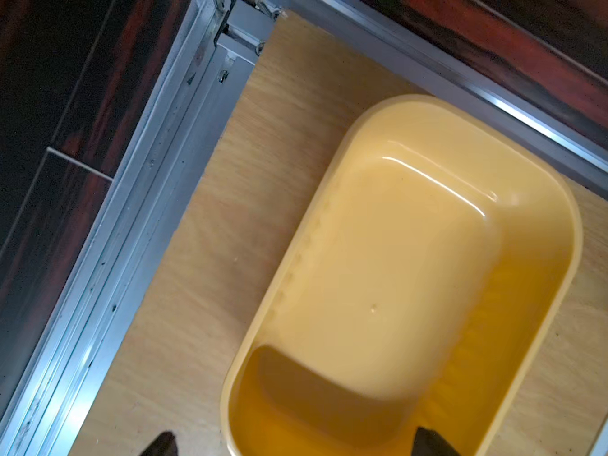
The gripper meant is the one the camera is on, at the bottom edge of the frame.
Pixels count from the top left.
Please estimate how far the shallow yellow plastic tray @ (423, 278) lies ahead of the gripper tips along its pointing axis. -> Roughly 0.164 metres.
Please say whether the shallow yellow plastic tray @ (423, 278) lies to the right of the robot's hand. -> Yes.
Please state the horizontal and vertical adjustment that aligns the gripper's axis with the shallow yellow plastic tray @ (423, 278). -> Right by 0.111 metres and down by 0.031 metres.
